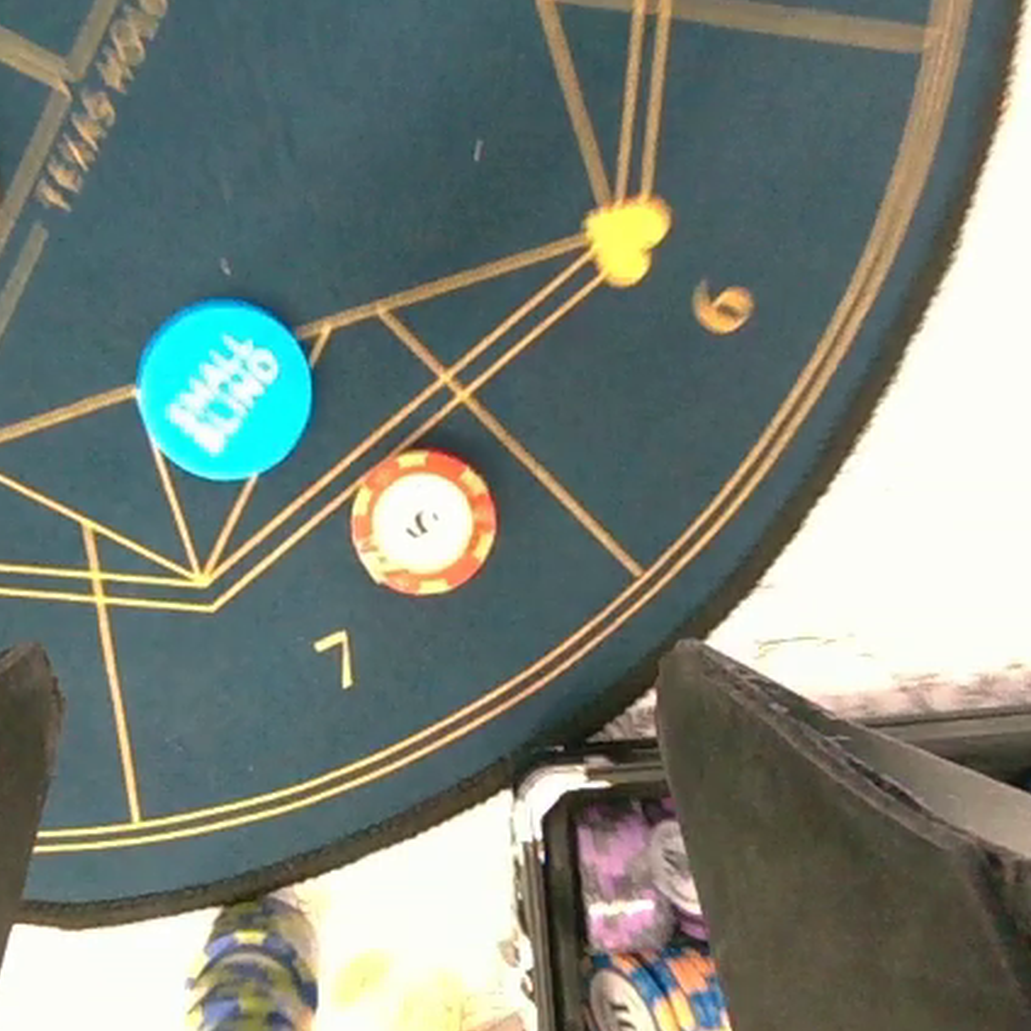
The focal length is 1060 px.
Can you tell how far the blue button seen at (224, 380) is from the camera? ~30.3 cm.
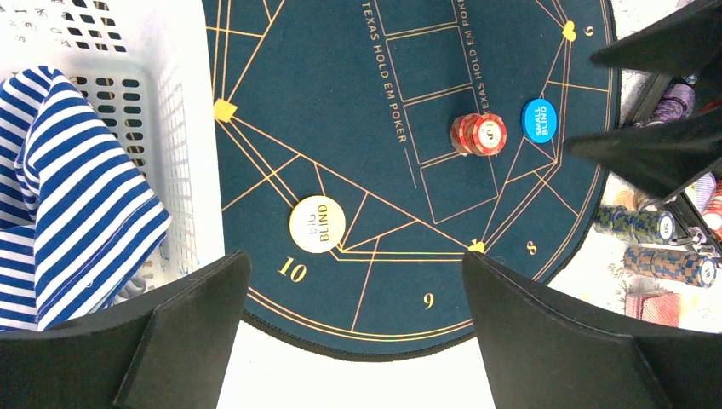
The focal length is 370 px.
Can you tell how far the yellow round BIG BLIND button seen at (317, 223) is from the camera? ~32.3 cm.
